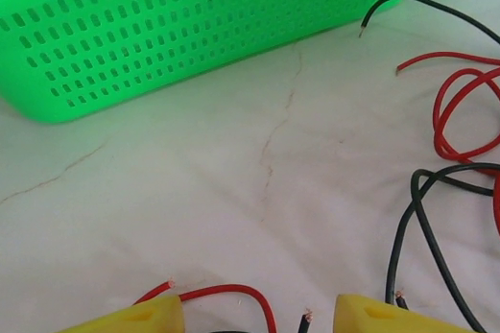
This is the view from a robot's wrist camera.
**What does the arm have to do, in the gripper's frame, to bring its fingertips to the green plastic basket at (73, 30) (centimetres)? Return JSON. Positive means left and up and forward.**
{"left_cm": 9.4, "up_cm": 5.5, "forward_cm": 13.4}

